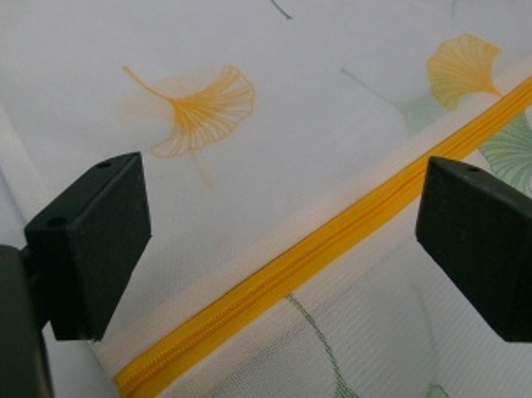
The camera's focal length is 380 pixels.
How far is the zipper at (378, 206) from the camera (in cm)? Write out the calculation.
Real span ≈ 1.2 cm
Opposite edges: (369, 194), (389, 220)
Span in pixels = √((389 − 369)² + (220 − 194)²) = 33 px
Distance from the camera = focal length × real span ÷ span in pixels = 380 × 1.2 ÷ 33 = 13.8 cm
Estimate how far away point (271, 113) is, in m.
0.160
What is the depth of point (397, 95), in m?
0.169
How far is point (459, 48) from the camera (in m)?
0.188
